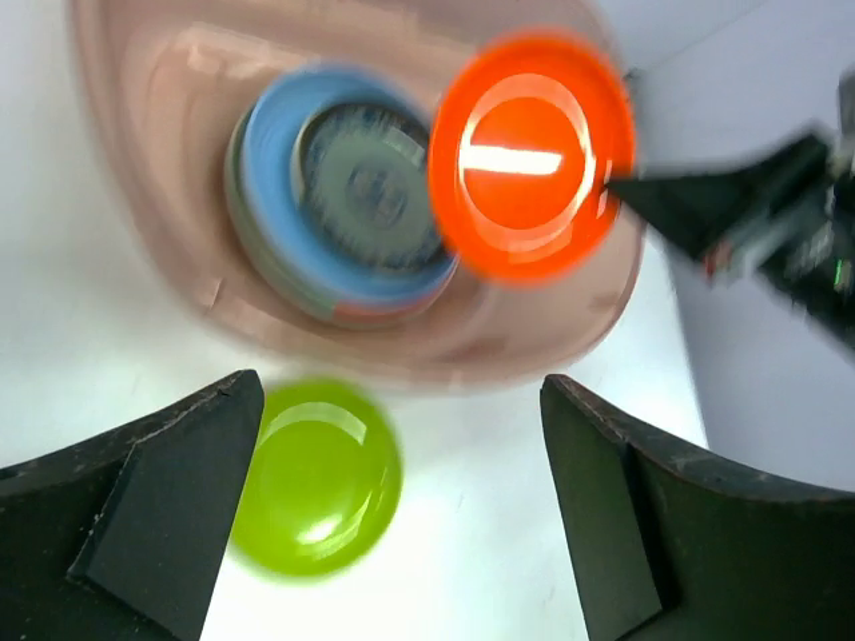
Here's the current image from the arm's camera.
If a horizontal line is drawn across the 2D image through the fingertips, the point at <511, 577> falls below it.
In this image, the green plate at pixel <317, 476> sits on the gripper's left.
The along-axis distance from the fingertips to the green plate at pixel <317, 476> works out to 3.4 inches.
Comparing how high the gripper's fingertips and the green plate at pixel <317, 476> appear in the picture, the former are higher.
